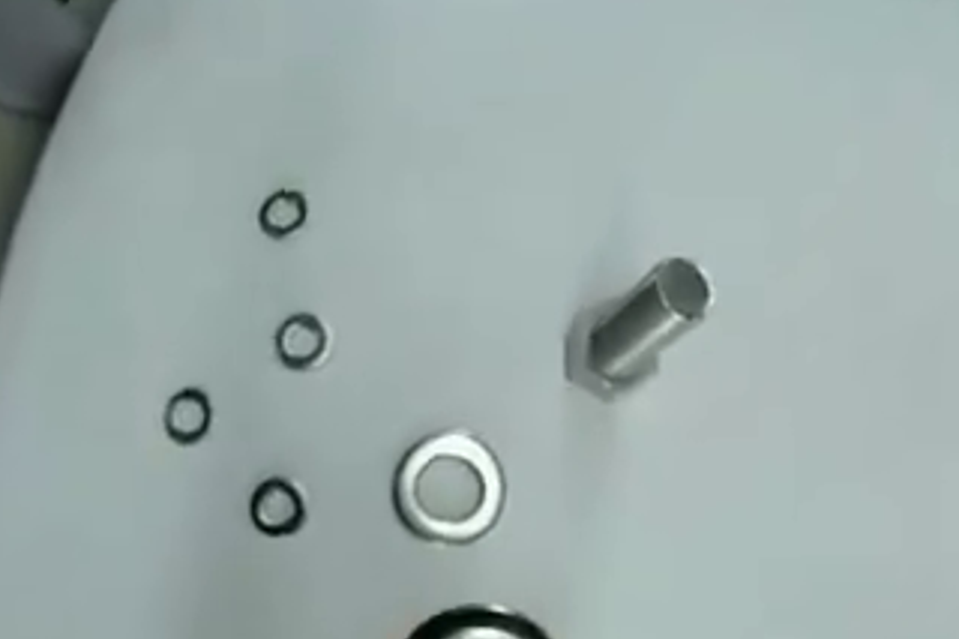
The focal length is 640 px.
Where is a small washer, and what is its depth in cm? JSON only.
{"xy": [466, 448], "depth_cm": 20.5}
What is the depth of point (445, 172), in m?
0.223
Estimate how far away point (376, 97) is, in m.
0.227
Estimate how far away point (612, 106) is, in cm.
23.5
